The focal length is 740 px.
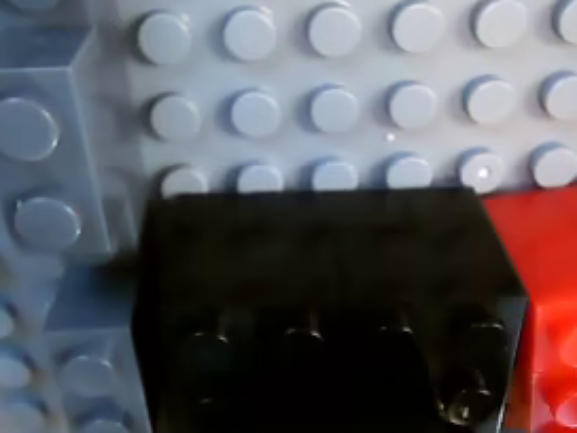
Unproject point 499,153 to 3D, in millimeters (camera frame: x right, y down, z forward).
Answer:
(21, -6, 75)

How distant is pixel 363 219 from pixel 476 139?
0.015m

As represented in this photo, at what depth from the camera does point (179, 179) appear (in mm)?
74

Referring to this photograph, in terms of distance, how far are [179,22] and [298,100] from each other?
1.3 centimetres

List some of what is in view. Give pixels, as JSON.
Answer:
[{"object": "black brick", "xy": [325, 334]}]

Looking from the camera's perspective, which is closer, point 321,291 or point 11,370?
point 321,291

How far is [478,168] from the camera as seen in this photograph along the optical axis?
0.075 m

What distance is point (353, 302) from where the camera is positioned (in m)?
0.059

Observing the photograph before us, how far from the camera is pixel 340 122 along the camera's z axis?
7.1 cm

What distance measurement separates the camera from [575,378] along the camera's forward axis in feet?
0.211

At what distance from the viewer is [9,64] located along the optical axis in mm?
51

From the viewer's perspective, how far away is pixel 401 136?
0.240 feet

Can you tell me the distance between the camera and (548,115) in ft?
0.240

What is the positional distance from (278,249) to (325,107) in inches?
0.58

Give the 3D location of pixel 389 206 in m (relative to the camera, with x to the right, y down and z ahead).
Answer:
(0.010, -0.001, 0.072)

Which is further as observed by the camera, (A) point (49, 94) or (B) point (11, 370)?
(B) point (11, 370)
